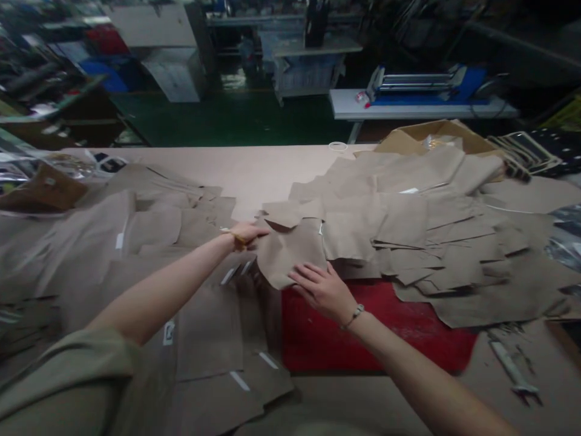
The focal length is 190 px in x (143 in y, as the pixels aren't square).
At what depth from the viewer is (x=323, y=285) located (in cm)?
36.1

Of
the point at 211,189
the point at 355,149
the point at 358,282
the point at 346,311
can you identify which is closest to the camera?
the point at 346,311

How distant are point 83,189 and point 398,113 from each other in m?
1.841

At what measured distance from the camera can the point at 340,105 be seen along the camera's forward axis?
53.78 inches

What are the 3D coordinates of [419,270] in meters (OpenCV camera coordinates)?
(0.349, 0.191, 0.541)

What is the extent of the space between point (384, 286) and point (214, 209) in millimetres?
625

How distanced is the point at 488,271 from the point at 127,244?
100.2 cm

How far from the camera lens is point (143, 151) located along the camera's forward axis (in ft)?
2.956

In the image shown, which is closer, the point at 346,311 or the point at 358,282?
the point at 346,311

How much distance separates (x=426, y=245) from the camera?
57.8cm

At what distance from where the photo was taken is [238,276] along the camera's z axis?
0.537 m

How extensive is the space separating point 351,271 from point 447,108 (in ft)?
5.426

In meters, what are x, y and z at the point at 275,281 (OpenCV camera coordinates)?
(-0.030, 0.166, 0.377)

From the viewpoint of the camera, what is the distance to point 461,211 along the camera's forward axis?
61.5cm

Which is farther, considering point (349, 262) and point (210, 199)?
point (210, 199)

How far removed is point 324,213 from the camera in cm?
61.5

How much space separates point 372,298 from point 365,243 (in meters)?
0.196

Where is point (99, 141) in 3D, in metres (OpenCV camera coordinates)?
(-1.532, -0.815, 1.452)

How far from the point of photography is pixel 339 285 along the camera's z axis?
15.05 inches

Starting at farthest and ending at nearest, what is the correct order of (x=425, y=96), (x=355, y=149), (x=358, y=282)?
1. (x=425, y=96)
2. (x=355, y=149)
3. (x=358, y=282)

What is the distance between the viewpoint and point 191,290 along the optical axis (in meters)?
0.307

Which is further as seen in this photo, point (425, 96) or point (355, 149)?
point (425, 96)

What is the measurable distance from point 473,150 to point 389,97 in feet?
2.884
